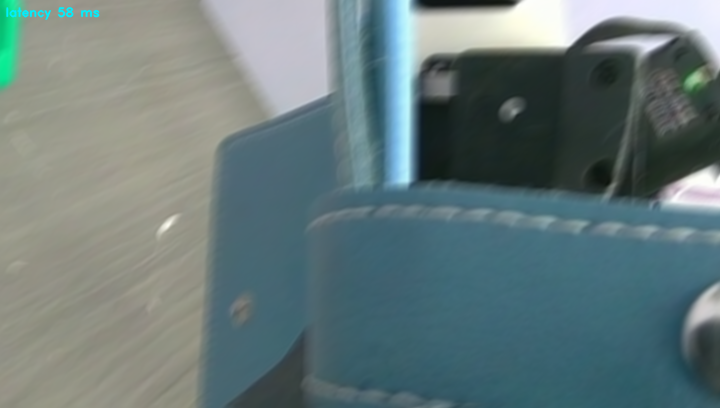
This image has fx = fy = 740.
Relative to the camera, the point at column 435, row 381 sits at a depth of 7.0cm.
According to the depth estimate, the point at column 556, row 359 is 6.5cm from the camera.
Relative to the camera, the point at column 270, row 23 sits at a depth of 93.7cm.
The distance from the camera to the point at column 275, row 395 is 9.3cm.
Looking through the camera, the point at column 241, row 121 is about 88.4cm away.
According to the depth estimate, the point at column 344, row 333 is 7.4cm from the camera.
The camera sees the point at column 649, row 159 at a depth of 29.7cm.
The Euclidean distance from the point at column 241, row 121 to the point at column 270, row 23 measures 14.3cm.
